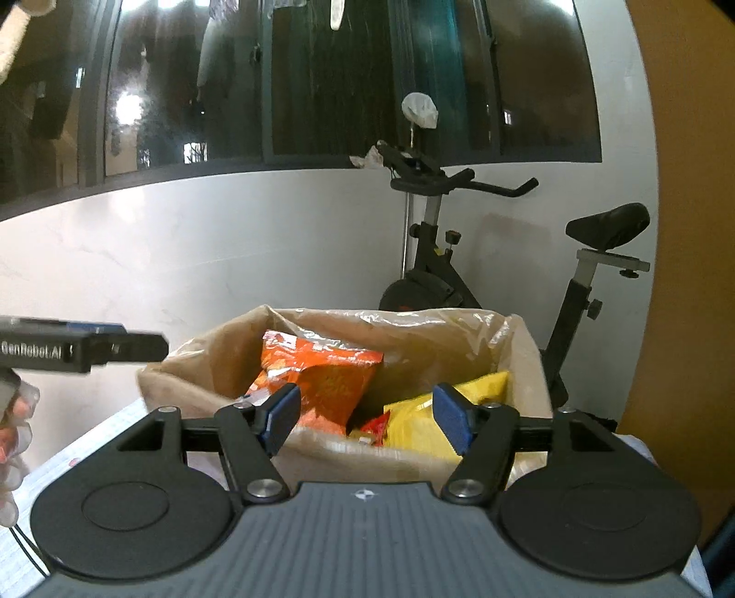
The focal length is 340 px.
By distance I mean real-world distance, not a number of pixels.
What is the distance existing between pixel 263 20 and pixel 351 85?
21.29 inches

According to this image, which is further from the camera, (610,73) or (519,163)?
(519,163)

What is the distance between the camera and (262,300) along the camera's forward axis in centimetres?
132.9

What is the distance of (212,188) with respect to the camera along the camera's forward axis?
1110mm

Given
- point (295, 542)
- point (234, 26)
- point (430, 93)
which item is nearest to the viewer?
point (295, 542)

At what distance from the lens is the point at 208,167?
1.114 m

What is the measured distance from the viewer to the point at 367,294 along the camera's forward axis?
5.341ft

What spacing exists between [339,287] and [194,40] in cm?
131.1

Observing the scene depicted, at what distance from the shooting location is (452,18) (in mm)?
1145

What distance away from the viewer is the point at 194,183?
3.483 ft

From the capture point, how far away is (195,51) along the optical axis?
98.7 cm

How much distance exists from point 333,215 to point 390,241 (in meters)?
0.328

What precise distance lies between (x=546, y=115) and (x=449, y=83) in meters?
0.558

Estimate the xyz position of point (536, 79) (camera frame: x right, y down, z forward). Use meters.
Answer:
(0.638, -0.816, 0.920)

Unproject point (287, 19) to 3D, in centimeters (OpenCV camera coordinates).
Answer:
(-34.0, -130.9, 113.1)

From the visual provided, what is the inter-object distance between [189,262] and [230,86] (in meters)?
0.744

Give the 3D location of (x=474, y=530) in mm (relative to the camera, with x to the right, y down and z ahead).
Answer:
(18, 37, 44)

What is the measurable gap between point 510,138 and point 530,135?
0.302 ft

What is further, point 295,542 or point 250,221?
point 250,221

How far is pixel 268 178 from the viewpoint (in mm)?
1247

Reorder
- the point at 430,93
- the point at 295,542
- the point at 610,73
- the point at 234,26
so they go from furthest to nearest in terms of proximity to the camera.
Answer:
the point at 430,93 → the point at 234,26 → the point at 610,73 → the point at 295,542

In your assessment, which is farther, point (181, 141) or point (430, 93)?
point (430, 93)

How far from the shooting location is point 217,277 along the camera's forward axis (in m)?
1.184
